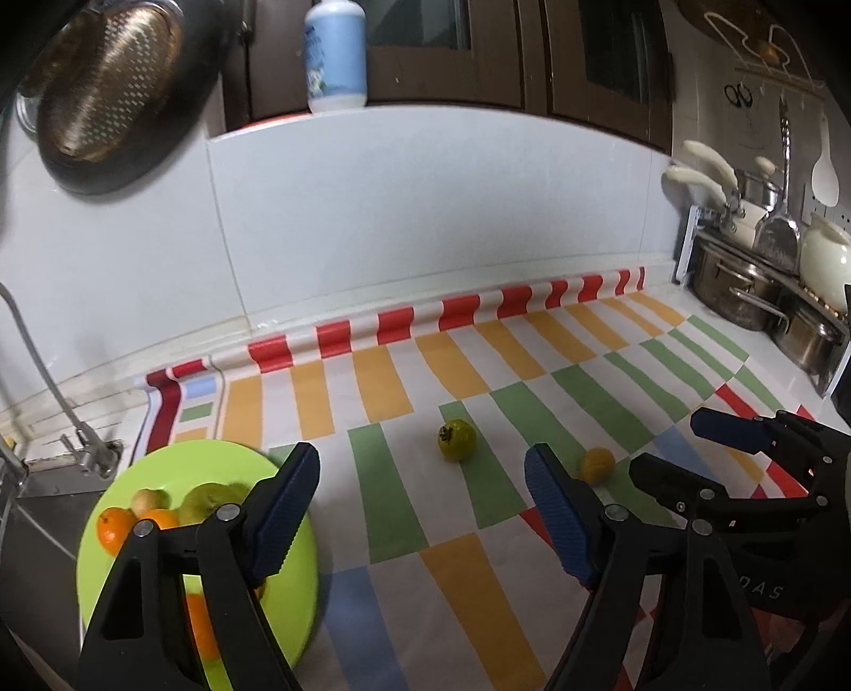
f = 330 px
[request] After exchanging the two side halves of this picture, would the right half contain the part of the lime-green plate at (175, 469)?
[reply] yes
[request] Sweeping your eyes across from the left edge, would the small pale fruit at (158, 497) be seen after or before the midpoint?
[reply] before
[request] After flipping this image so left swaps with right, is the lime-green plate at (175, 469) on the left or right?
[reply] right
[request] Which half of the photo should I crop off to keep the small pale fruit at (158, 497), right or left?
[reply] right
